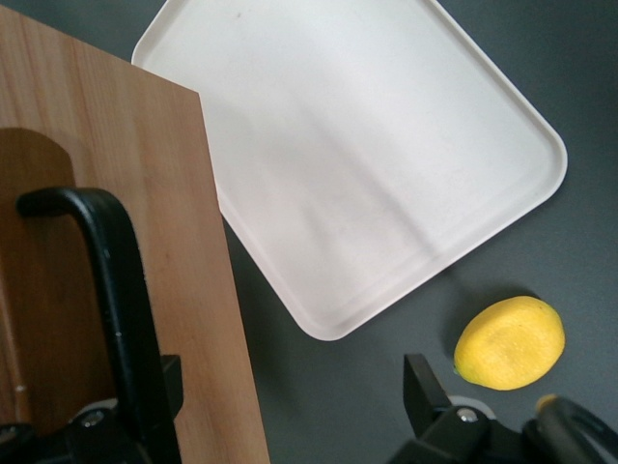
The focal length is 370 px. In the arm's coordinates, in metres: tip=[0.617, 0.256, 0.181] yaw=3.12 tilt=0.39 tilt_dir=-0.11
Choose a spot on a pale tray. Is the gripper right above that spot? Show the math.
Pale tray: pixel (377, 149)
Spot straight below the gripper: (385, 271)
Offset right in the image ≈ -0.007 m
Offset up in the image ≈ 0.108 m
Image right, in the arm's axes = (cos(yaw), sin(yaw)) = (cos(3.12), sin(3.12)) = (-1.000, 0.022)
Image up, in the arm's axes = (-sin(yaw), cos(yaw)) = (-0.022, -1.000)
Move = offset right · image right + offset up · image up = -0.007 · (-1.000, 0.022) + 0.108 · (-0.022, -1.000) = (0.005, -0.108) m
Goal = tip + move = (0.617, 0.256) + (0.005, -0.108) = (0.622, 0.148) m
Distance to move = √(0.005² + (-0.108)²) = 0.108 m
Lined up (within 0.02 m)? 0.108 ≥ 0.02, so no
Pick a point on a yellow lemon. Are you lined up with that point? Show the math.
Yellow lemon: pixel (512, 343)
Spot straight below the gripper: (385, 271)
Offset right in the image ≈ 0.099 m
Offset up in the image ≈ -0.041 m
Image right, in the arm's axes = (cos(yaw), sin(yaw)) = (cos(3.12), sin(3.12)) = (-1.000, 0.022)
Image up, in the arm's axes = (-sin(yaw), cos(yaw)) = (-0.022, -1.000)
Move = offset right · image right + offset up · image up = 0.099 · (-1.000, 0.022) + (-0.041) · (-0.022, -1.000) = (-0.098, 0.043) m
Goal = tip + move = (0.617, 0.256) + (-0.098, 0.043) = (0.519, 0.299) m
Distance to move = √((-0.098)² + 0.043²) = 0.107 m
Lined up (within 0.02 m)? 0.107 ≥ 0.02, so no
